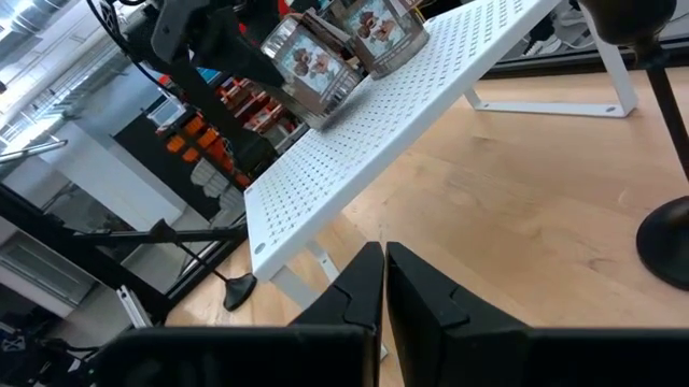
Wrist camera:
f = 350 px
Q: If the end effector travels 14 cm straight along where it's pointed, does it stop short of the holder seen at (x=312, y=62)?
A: yes
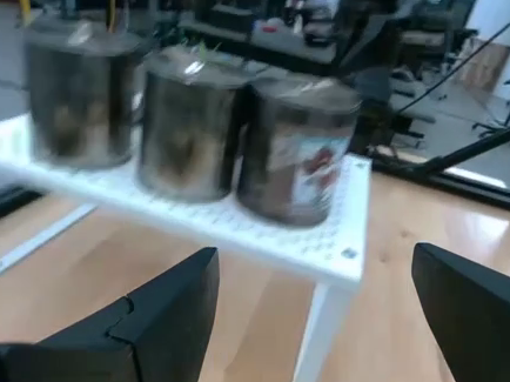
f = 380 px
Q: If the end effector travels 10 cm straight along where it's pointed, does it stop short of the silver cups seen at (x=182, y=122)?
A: yes
